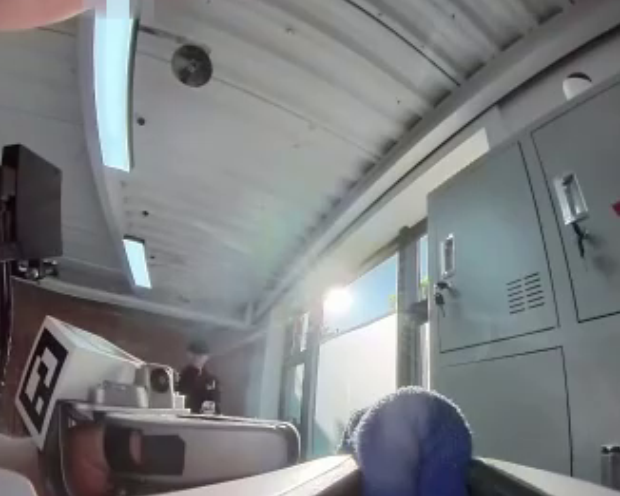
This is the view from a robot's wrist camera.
**Question:** Can you measure point (307, 388) to point (352, 405)? (in feet)
**Answer:** roughly 3.3 feet

**Question:** How far from the camera would you say point (582, 373) is? (in feet)
**Answer:** Approximately 0.8 feet.

**Question:** Depth of point (307, 388) from the viewer? (in feet)
**Answer:** 10.0 feet.

**Question:** closer to camera: point (170, 217) or point (166, 436)?
**Answer:** Point (166, 436) is closer to the camera.

